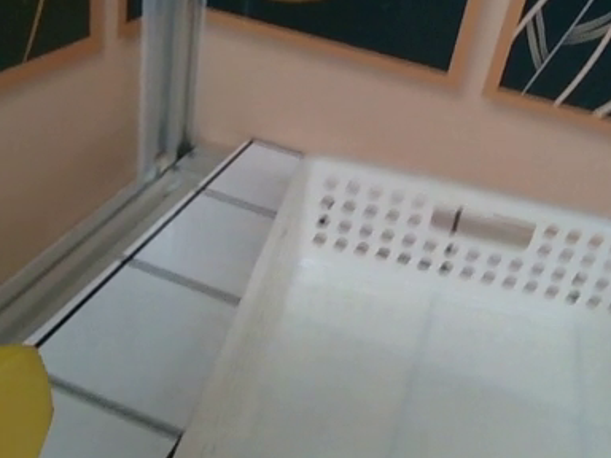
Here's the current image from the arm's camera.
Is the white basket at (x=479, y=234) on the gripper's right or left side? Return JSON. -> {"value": "right"}
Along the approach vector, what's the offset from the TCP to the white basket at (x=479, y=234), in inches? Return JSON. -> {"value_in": 11.2}
